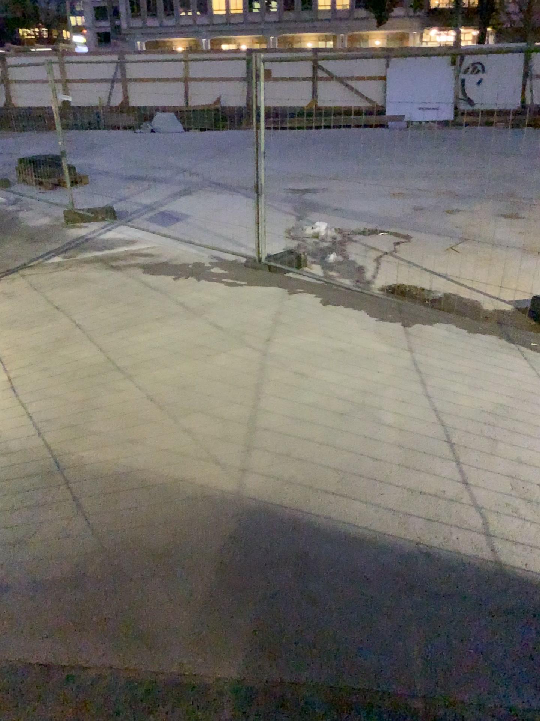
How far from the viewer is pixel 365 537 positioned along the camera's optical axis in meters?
2.12

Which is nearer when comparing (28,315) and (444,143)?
(444,143)

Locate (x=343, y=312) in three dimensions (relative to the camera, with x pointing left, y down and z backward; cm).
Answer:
(-57, -30, -455)

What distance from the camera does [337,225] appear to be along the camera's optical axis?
16.3ft

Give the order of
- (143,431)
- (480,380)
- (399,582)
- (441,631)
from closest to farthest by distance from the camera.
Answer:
(441,631) → (399,582) → (143,431) → (480,380)

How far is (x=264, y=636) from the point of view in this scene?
172 centimetres

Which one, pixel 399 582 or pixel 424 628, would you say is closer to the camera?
pixel 424 628

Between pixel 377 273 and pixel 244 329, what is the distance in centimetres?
131

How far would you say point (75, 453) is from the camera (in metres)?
2.72

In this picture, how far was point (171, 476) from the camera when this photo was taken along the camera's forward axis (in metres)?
2.53

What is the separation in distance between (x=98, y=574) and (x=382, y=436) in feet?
4.65

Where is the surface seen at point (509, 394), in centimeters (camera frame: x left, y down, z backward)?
(-126, 22, -313)

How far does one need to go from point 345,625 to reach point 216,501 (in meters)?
0.78

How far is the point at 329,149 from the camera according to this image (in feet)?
15.9

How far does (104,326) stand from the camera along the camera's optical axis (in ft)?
14.4

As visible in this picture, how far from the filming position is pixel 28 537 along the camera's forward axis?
7.07 ft

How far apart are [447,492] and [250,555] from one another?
0.84 m

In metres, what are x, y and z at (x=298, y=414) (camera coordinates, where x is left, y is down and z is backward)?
(-0.15, 0.31, -3.03)

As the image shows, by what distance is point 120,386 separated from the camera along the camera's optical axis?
11.2 ft

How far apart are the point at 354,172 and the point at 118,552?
3586 millimetres

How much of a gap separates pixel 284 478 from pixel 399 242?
2727 millimetres

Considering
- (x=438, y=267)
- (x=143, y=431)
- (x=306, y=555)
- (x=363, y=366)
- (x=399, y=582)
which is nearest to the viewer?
(x=399, y=582)

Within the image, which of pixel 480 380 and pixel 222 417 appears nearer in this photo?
pixel 222 417
